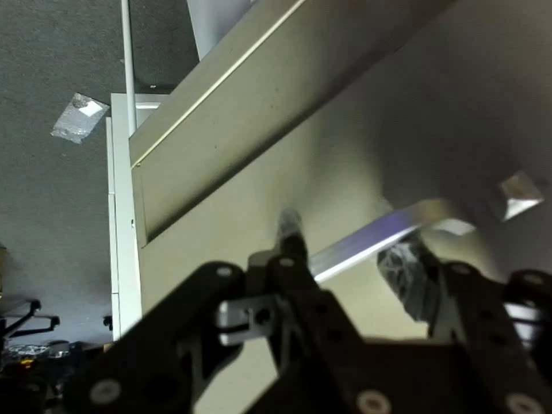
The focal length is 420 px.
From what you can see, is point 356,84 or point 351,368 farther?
point 356,84

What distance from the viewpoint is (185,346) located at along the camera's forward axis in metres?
0.093

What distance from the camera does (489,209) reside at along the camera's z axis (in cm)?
17.7

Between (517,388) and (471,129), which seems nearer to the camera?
(517,388)

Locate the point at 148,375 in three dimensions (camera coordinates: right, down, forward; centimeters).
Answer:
(-2.5, 3.3, 8.1)

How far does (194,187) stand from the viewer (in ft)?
1.026

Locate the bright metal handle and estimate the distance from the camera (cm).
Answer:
(383, 237), 16.4 cm

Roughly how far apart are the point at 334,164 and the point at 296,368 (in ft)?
0.530

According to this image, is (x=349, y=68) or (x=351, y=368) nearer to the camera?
(x=351, y=368)

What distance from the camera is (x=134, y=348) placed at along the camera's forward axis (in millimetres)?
88

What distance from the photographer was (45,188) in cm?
181.9

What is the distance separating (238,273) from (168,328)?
1.15 inches

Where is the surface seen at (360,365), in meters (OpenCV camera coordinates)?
(0.015, 0.029, 0.077)

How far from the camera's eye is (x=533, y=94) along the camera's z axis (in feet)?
0.579

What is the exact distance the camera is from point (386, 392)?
72mm

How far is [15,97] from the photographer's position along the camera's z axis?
1376 millimetres

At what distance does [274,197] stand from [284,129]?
0.148 ft

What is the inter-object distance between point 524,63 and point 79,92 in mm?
1508
